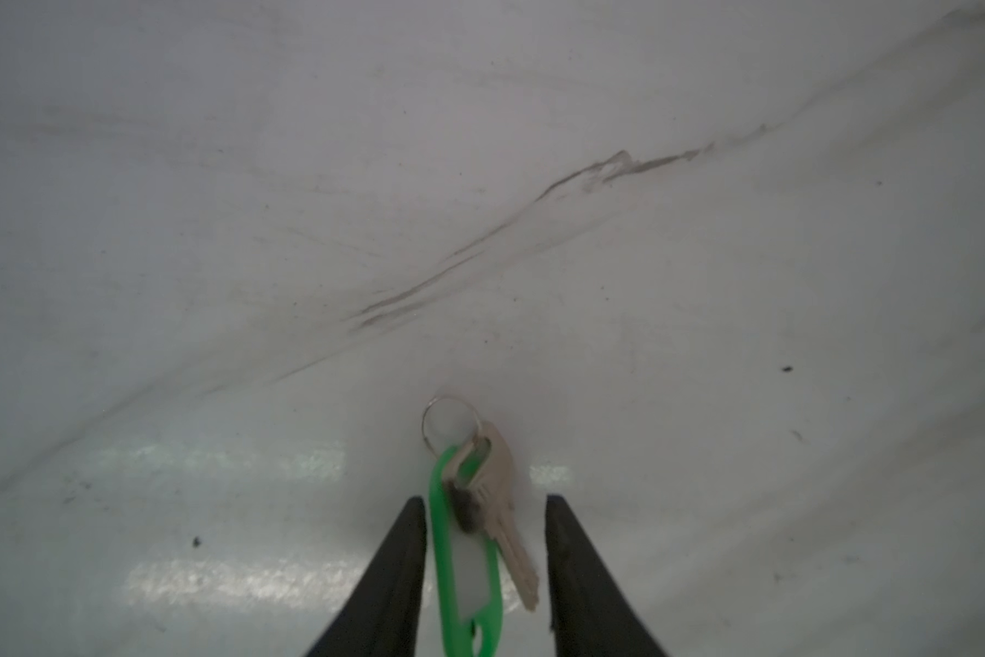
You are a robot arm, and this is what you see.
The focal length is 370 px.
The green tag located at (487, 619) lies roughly 2.9 centimeters from the fingertips.
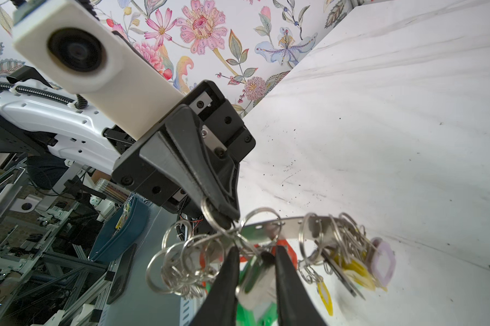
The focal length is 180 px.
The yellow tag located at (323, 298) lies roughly 20.8 centimeters from the fingertips.
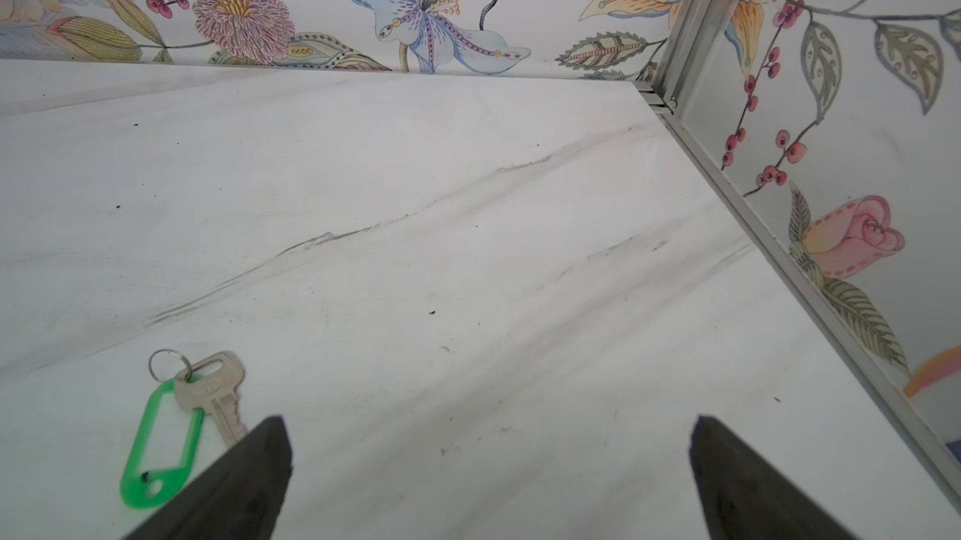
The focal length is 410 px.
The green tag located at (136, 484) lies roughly 15.4 centimeters from the fingertips.
